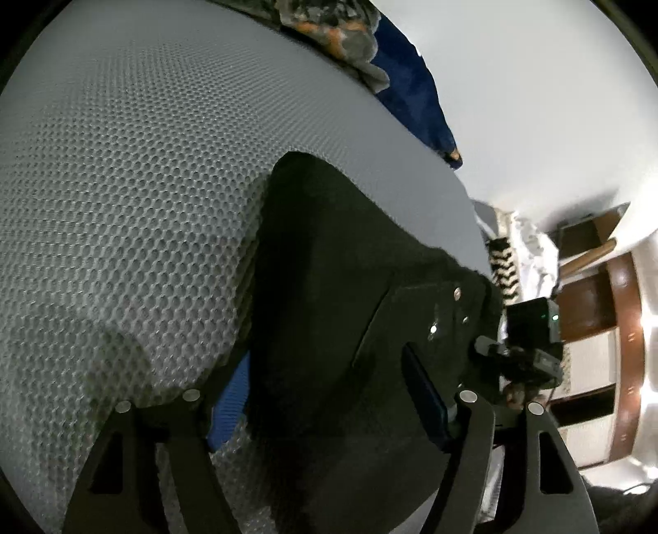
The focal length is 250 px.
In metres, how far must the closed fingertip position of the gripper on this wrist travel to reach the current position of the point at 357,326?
0.019

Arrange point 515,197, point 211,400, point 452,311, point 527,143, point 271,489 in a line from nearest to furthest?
point 211,400 < point 271,489 < point 452,311 < point 527,143 < point 515,197

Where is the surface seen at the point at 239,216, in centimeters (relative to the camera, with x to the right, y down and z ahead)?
(-5.1, -3.5, 13.6)

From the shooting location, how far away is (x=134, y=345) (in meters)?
0.082

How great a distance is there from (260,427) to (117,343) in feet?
0.262

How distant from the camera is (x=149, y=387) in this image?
8.1 centimetres

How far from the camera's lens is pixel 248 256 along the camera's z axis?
133 mm

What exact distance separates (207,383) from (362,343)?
76 millimetres

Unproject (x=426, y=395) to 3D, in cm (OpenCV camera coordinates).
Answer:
(3.5, 4.3, 8.1)

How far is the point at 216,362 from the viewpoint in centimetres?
10.7

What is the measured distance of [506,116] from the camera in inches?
17.24

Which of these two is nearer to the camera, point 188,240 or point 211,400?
point 211,400

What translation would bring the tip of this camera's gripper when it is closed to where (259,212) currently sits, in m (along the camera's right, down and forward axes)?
(-0.042, -0.074, 0.014)

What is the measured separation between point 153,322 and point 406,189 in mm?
315

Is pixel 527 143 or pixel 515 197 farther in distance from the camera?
pixel 515 197

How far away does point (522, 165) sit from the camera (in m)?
0.614

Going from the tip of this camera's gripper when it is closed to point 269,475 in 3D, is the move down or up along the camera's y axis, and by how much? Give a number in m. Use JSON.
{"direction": "down", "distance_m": 0.071}

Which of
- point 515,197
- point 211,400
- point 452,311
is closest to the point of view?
point 211,400

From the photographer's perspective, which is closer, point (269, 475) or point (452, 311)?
point (269, 475)

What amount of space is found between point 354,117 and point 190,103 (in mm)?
211

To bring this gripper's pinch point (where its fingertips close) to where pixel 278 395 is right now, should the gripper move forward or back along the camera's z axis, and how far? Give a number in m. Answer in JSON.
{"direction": "back", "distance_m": 0.027}

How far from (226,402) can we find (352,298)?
3.00 inches

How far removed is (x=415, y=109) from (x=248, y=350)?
0.474 meters

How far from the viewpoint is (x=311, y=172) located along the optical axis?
127 millimetres

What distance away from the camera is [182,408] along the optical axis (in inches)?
2.60

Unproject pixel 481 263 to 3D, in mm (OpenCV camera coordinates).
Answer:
(360, -34, 524)

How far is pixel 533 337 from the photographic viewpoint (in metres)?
0.232
